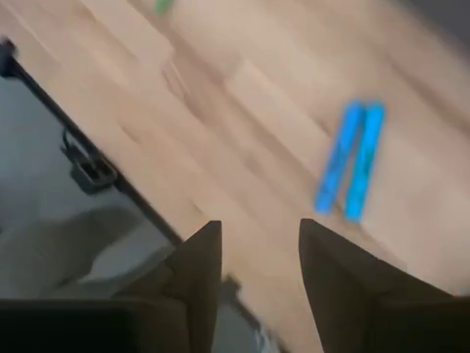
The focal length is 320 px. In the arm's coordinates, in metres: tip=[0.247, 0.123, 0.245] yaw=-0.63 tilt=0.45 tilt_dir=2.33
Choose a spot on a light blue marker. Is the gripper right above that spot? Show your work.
Light blue marker: pixel (375, 112)
Spot straight below the gripper: (345, 136)
Error right in the image ≈ 0.026 m
Error up in the image ≈ 0.025 m
Image right, in the arm's axes = (cos(yaw), sin(yaw)) = (cos(-0.63), sin(-0.63)) = (0.808, -0.589)
Image up, in the arm's axes = (-sin(yaw), cos(yaw)) = (0.589, 0.808)
Move = error right × image right + error up × image up = 0.026 × (0.808, -0.589) + 0.025 × (0.589, 0.808) = (0.036, 0.005) m
New position = tip + move = (0.247, 0.123) + (0.036, 0.005) = (0.283, 0.128) m
Length of the move = √(0.036² + 0.005²) = 0.036 m
Lined up (within 0.02 m)? 0.036 ≥ 0.02, so no
